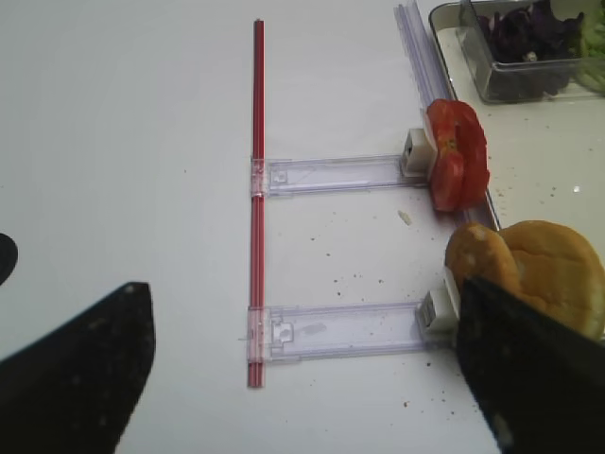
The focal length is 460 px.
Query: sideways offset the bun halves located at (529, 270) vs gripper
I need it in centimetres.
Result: 13.7 centimetres to the right
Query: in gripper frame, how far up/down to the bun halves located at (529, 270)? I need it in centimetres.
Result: 6.9 centimetres down
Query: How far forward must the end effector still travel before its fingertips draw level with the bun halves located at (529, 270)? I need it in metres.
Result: 0.144 metres
